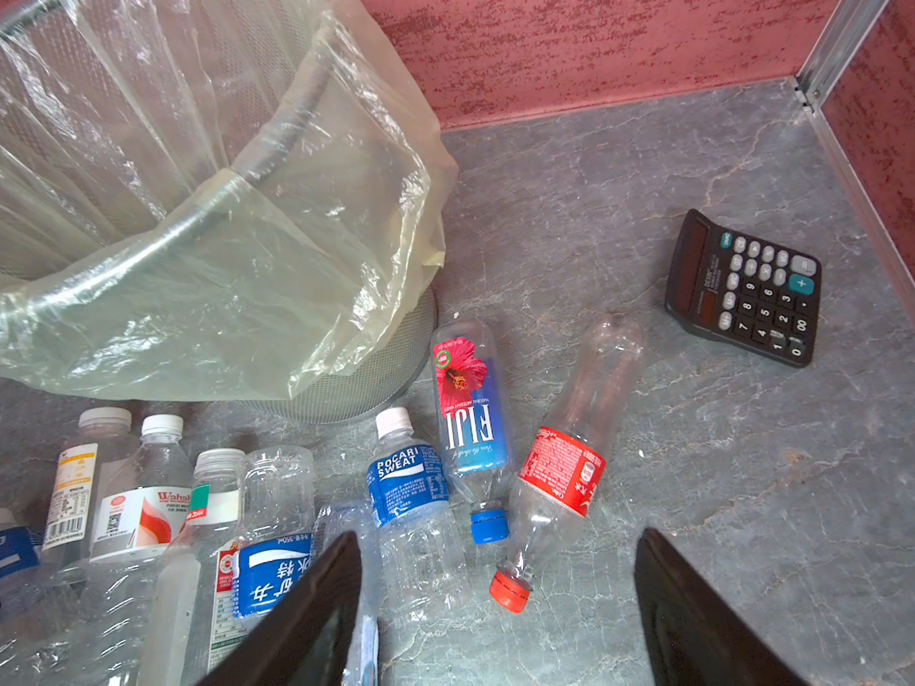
The width of the calculator is 5.8 inches.
The direct distance between the calculator located at 741,282 and the blue-labelled bottle located at 470,401 works out to 11.5 inches.
The depth of the red-labelled bottle located at 554,487 is 11.8 inches.
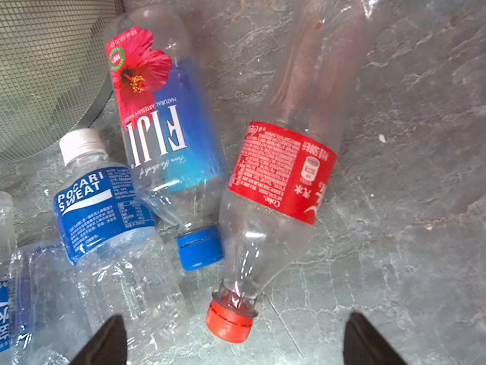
The width of the blue-labelled bottle located at 167,126 is 2.4 inches.
The direct distance between the red-labelled bottle located at 274,195 and the blue-labelled bottle located at 167,126 works out to 3.2 inches.
The depth of the blue-labelled bottle located at 167,126 is 8.4 inches.
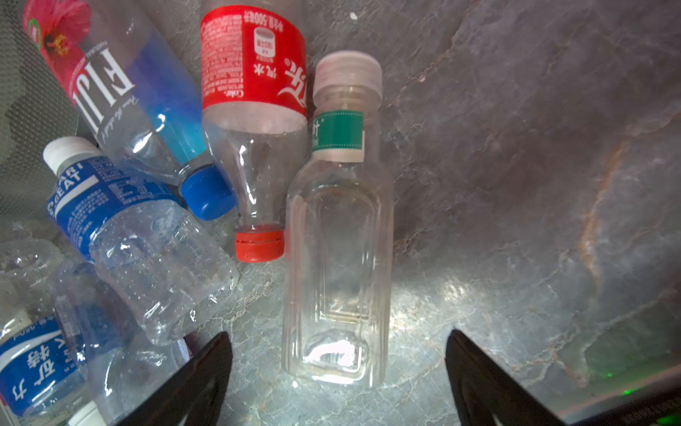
The depth of the blue-labelled bottle located at 119,215 is 5.9 inches.
